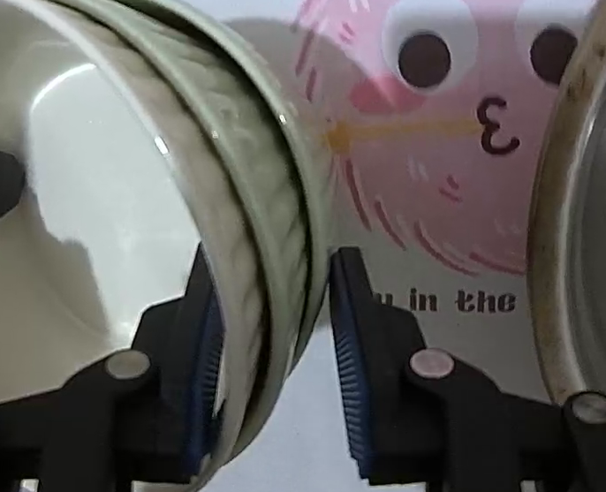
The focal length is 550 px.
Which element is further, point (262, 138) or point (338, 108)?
point (338, 108)

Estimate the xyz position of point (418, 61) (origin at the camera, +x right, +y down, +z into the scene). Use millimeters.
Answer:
(40, -62, 175)

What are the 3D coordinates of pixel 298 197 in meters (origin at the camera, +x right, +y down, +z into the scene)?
(-0.001, -0.010, 0.112)

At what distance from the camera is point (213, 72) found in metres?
0.101

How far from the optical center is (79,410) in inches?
2.83

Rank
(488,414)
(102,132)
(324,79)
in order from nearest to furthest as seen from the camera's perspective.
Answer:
(488,414) → (102,132) → (324,79)

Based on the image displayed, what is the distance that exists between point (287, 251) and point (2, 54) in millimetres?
85

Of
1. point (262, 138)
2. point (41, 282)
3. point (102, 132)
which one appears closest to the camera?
point (262, 138)

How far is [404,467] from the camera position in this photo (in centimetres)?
7.5

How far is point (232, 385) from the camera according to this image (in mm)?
93

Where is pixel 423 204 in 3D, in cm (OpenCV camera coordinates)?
(4.2, -1.4, 18.7)

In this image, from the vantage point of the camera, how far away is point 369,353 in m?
0.090

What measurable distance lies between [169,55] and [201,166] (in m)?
0.023

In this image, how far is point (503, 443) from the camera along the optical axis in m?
0.068

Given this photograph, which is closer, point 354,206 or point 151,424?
point 151,424

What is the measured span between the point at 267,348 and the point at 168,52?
2.30 inches

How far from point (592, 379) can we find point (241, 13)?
17.4cm

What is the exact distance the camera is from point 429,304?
0.195 metres

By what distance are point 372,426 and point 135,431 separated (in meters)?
0.034

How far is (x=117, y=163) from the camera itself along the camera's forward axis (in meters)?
0.139

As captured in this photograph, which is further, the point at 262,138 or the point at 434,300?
the point at 434,300

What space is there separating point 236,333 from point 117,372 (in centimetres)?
2.1

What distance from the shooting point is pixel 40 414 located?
75 mm
